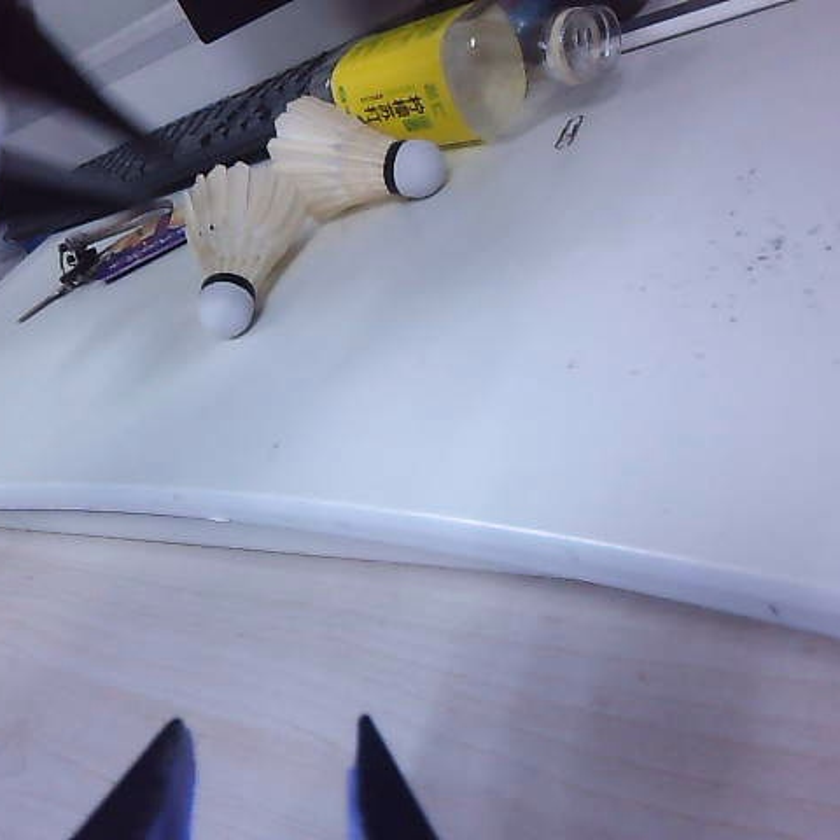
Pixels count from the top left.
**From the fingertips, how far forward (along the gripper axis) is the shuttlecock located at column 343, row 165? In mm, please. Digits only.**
340

